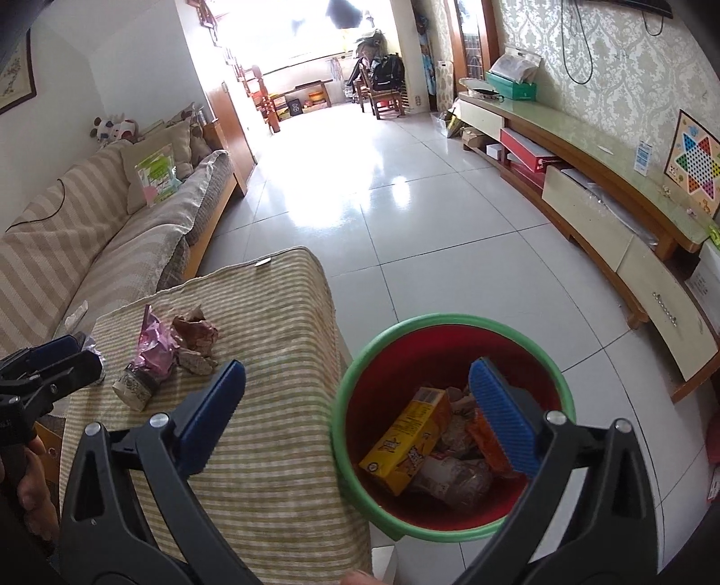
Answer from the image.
**Question:** How much distance lies between the spot at (393, 118) and the yellow box @ (405, 440), point to point? Tell me briefly.
**Answer:** Somewhere around 9.5 ft.

**Question:** Range to the spot at (393, 118)? Tell me briefly.
**Answer:** The spot at (393, 118) sits about 8.1 ft away.

**Question:** hey which is further back, the yellow box @ (405, 440) or the spot at (383, 264)
Tell me briefly.
**Answer:** The spot at (383, 264) sits farther back.

**Question:** Which of the spot at (495, 181) and the spot at (393, 175) is at the front, depth-wise? Tell me briefly.
**Answer:** I'd say the spot at (495, 181).

